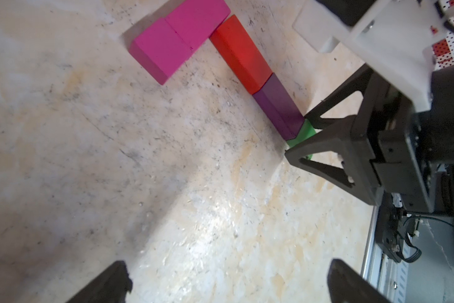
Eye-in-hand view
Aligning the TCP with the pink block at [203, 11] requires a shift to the left.
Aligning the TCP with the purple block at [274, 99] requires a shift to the right.
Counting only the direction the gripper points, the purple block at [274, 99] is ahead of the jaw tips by 14 cm.
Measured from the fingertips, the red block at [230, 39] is 16 cm away.
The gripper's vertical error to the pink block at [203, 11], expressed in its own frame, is 11 cm up.
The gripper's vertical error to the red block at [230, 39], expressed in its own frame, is 9 cm up.
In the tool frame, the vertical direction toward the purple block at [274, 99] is up.
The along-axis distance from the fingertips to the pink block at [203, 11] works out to 13 cm.
